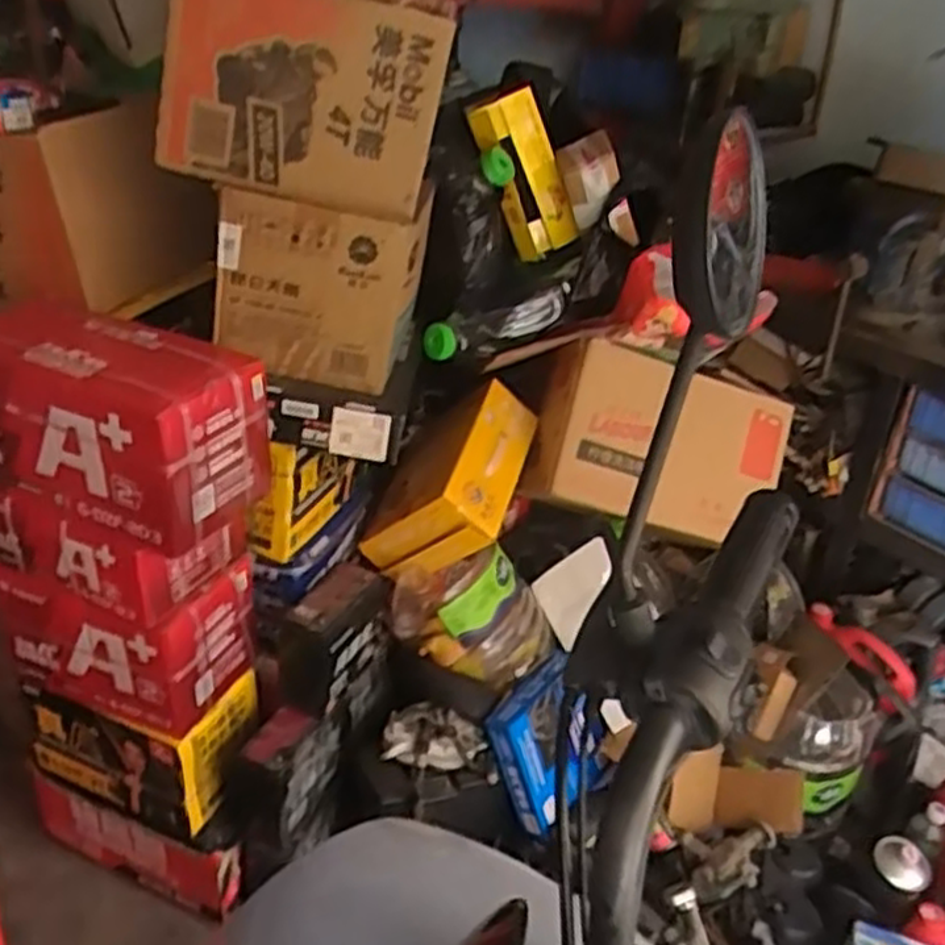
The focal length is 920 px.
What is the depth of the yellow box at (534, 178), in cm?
169.3
